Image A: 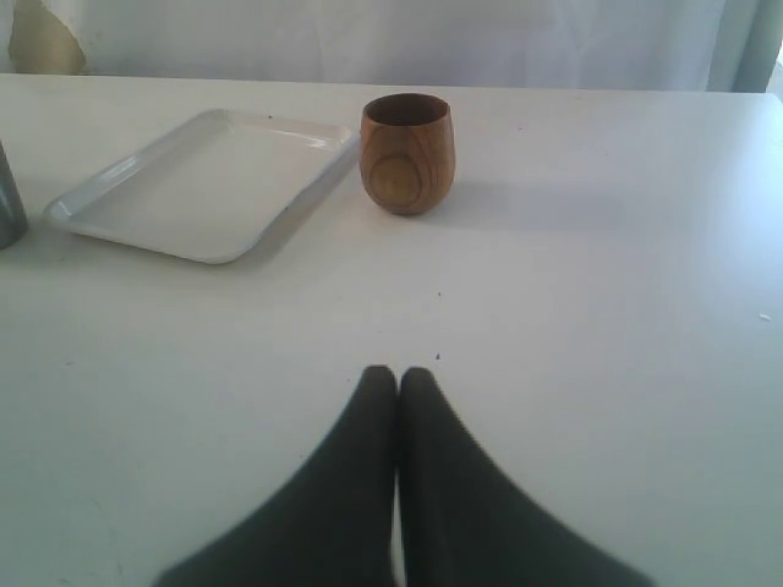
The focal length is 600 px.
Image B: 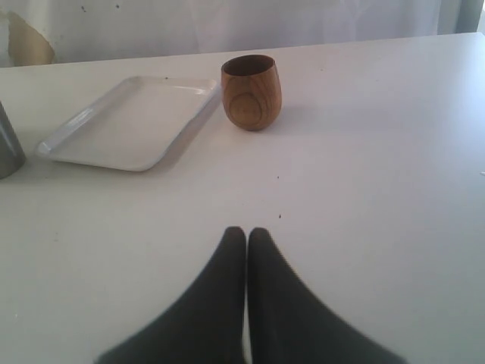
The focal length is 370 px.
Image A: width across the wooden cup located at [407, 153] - 3 inches
